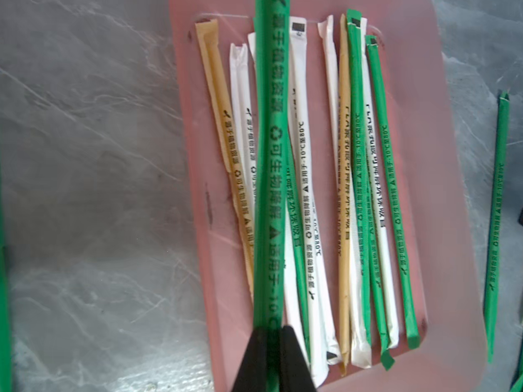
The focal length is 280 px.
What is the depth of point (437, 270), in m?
0.22
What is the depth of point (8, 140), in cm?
15.3
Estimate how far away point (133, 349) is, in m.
0.16
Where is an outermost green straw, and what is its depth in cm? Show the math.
Location: (492, 262)
Endpoints: (488, 347), (503, 92)
Apparent size = sqrt((503 - 488)^2 + (347 - 92)^2) = 255 px
True size ≈ 23.3 cm
Depth = focal length * true size / apparent size = 280 * 23.3 / 255 = 25.6 cm
